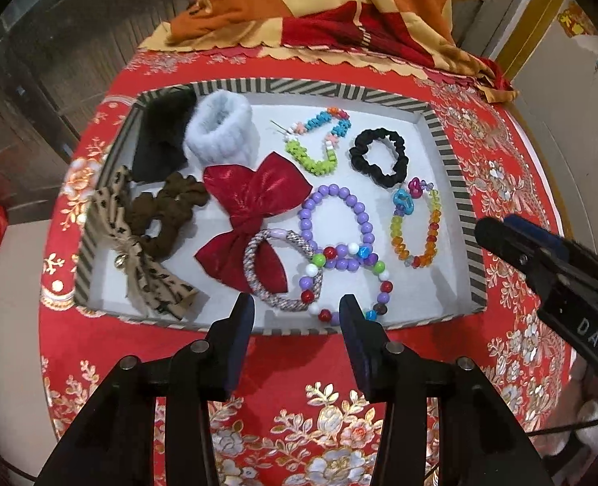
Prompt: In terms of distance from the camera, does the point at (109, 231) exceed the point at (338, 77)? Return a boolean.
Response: false

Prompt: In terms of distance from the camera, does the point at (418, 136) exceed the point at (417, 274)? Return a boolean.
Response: true

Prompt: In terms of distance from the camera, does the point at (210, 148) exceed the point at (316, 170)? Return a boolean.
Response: false

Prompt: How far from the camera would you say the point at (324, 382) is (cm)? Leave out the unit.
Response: 16.3

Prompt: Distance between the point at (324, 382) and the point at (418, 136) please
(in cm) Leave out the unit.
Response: 27.2

